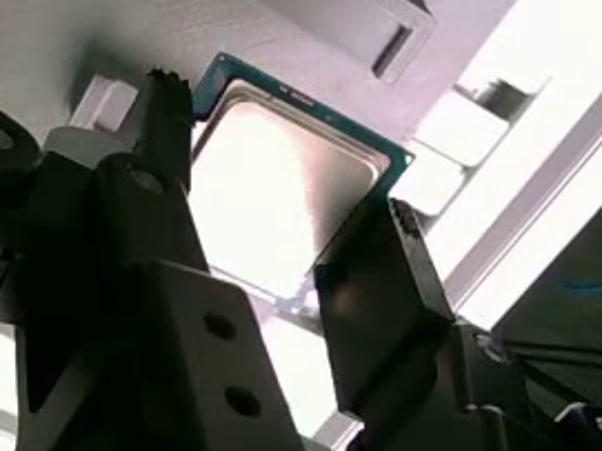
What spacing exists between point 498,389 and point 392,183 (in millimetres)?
48

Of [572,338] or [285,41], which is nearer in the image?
[285,41]

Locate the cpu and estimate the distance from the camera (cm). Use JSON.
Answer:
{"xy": [278, 176], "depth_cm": 15.0}

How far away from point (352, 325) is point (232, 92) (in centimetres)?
4.3

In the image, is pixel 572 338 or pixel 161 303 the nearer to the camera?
pixel 161 303

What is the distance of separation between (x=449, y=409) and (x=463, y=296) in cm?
14.5

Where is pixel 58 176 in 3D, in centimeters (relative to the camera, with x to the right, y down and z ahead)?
(-3.3, -0.7, 11.5)

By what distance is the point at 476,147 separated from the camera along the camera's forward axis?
23.1 centimetres

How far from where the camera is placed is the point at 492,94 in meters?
0.225

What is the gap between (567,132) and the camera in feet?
0.761

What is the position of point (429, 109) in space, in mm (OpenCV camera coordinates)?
(30, -28, 217)

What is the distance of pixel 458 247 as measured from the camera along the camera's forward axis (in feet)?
0.812

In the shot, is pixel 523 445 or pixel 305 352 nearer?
pixel 523 445

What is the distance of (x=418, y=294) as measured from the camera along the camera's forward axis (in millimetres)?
133

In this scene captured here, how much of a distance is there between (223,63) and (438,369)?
0.059 m

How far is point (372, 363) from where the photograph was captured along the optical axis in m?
0.138

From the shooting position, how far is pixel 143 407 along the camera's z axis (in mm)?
84

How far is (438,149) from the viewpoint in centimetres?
23.1
